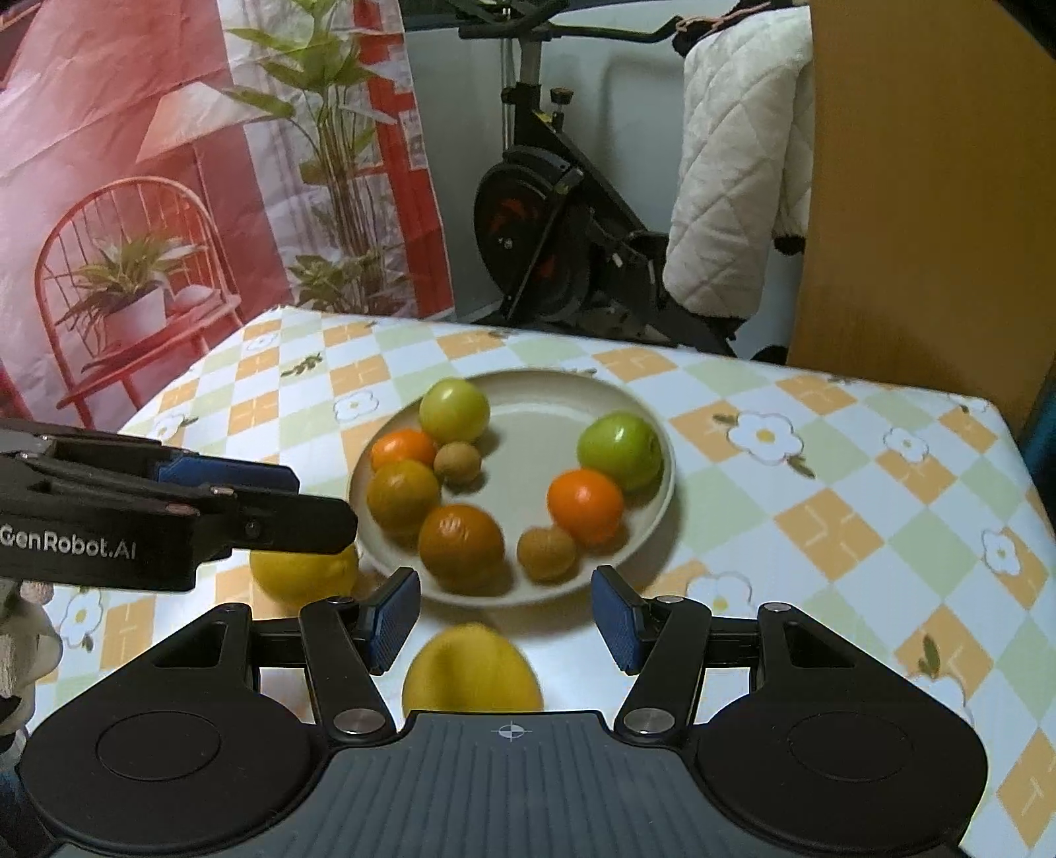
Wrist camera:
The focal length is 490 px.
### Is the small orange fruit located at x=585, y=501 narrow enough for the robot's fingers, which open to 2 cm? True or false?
false

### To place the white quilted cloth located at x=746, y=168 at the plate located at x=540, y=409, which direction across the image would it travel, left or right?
left

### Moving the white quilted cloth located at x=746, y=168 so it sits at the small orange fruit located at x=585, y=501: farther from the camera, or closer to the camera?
closer

